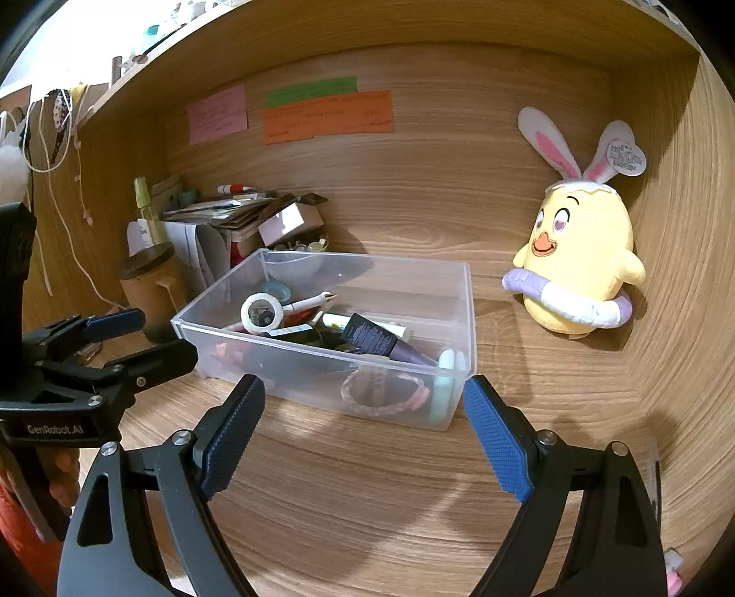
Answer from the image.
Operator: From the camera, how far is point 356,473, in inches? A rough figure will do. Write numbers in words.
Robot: Seven inches.
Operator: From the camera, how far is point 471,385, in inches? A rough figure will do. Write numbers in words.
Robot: Four inches.
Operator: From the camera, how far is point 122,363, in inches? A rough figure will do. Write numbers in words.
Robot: Four inches.
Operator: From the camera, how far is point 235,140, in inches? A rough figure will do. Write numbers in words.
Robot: Fifteen inches.
